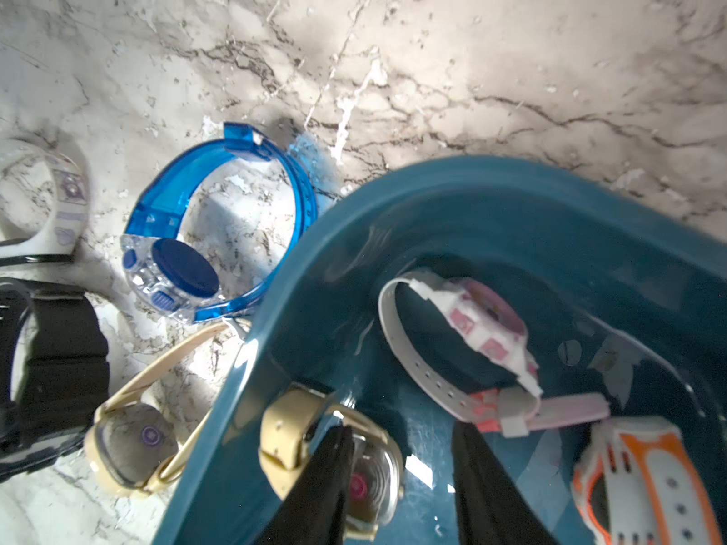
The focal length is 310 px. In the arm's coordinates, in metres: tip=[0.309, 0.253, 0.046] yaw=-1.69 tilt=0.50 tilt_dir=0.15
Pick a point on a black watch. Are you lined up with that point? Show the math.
Black watch: at (62, 349)
Going straight down, the gripper lands at: (405, 398)
Gap right in the picture ≈ -0.149 m
Gap up in the picture ≈ 0.017 m
Picture right, in the arm's axes = (cos(yaw), sin(yaw)) = (cos(-1.69), sin(-1.69)) = (-0.119, -0.993)
Picture up, in the arm's axes = (-sin(yaw), cos(yaw)) = (0.993, -0.119)
Move = gap right * picture right + gap up * picture up = -0.149 * (-0.119, -0.993) + 0.017 * (0.993, -0.119) = (0.035, 0.146) m
New position = tip + move = (0.309, 0.253) + (0.035, 0.146) = (0.344, 0.399) m
Length of the move = sqrt(0.035^2 + 0.146^2) = 0.150 m
Lined up (within 0.02 m)? 0.150 >= 0.02, so no
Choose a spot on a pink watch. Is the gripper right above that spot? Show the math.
Pink watch: at (483, 326)
Going straight down, the gripper lands at: (405, 398)
Gap right in the picture ≈ 0.027 m
Gap up in the picture ≈ 0.034 m
Picture right, in the arm's axes = (cos(yaw), sin(yaw)) = (cos(-1.69), sin(-1.69)) = (-0.119, -0.993)
Picture up, in the arm's axes = (-sin(yaw), cos(yaw)) = (0.993, -0.119)
Move = gap right * picture right + gap up * picture up = 0.027 * (-0.119, -0.993) + 0.034 * (0.993, -0.119) = (0.031, -0.031) m
New position = tip + move = (0.309, 0.253) + (0.031, -0.031) = (0.340, 0.222) m
Length of the move = sqrt(0.031^2 + (-0.031)^2) = 0.044 m
Lined up (within 0.02 m)? 0.044 >= 0.02, so no
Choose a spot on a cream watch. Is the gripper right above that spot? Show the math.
Cream watch: at (289, 439)
Going straight down, the gripper lands at: (405, 398)
Gap right in the picture ≈ -0.026 m
Gap up in the picture ≈ 0.008 m (measured in the arm's xy plane; from this camera angle, the point appears below the landing spot)
Picture right, in the arm's axes = (cos(yaw), sin(yaw)) = (cos(-1.69), sin(-1.69)) = (-0.119, -0.993)
Picture up, in the arm's axes = (-sin(yaw), cos(yaw)) = (0.993, -0.119)
Move = gap right * picture right + gap up * picture up = -0.026 * (-0.119, -0.993) + 0.008 * (0.993, -0.119) = (0.011, 0.025) m
New position = tip + move = (0.309, 0.253) + (0.011, 0.025) = (0.320, 0.278) m
Length of the move = sqrt(0.011^2 + 0.025^2) = 0.027 m
Lined up (within 0.02 m)? 0.027 >= 0.02, so no
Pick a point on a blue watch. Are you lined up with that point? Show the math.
Blue watch: at (181, 265)
Going straight down, the gripper lands at: (405, 398)
Gap right in the picture ≈ -0.093 m
Gap up in the picture ≈ 0.052 m
Picture right, in the arm's axes = (cos(yaw), sin(yaw)) = (cos(-1.69), sin(-1.69)) = (-0.119, -0.993)
Picture up, in the arm's axes = (-sin(yaw), cos(yaw)) = (0.993, -0.119)
Move = gap right * picture right + gap up * picture up = -0.093 * (-0.119, -0.993) + 0.052 * (0.993, -0.119) = (0.063, 0.086) m
New position = tip + move = (0.309, 0.253) + (0.063, 0.086) = (0.372, 0.339) m
Length of the move = sqrt(0.063^2 + 0.086^2) = 0.107 m
Lined up (within 0.02 m)? 0.107 >= 0.02, so no
